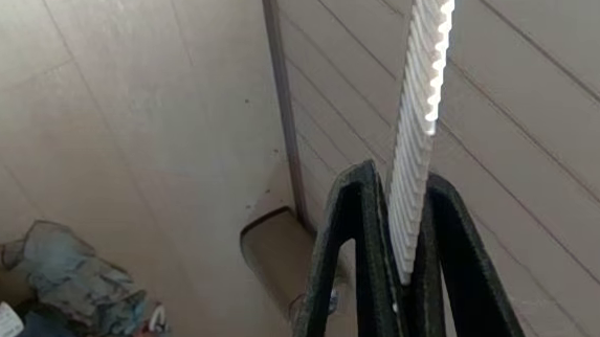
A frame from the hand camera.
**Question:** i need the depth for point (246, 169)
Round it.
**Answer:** approximately 63 in

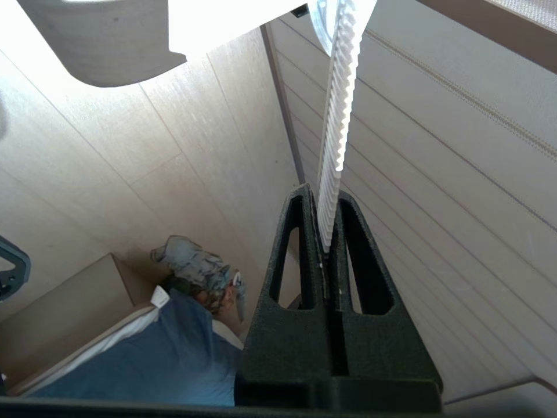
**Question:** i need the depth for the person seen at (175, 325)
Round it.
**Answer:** approximately 42 in

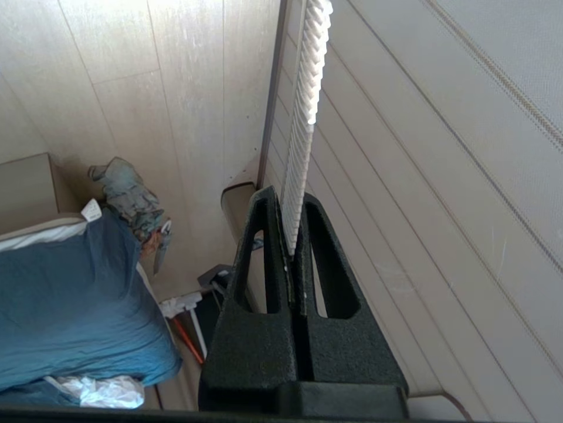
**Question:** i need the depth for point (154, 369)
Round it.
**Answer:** approximately 66 in

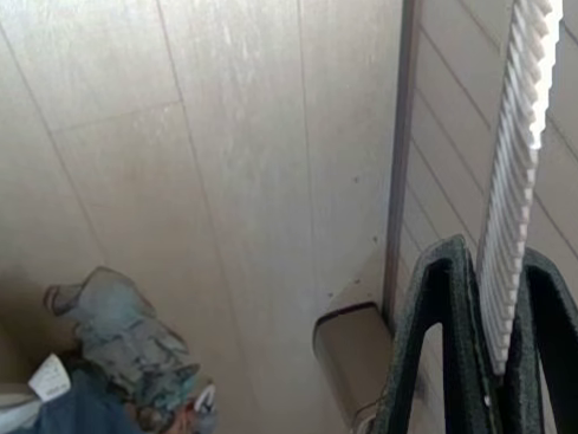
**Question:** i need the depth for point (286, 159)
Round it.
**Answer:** approximately 54 in

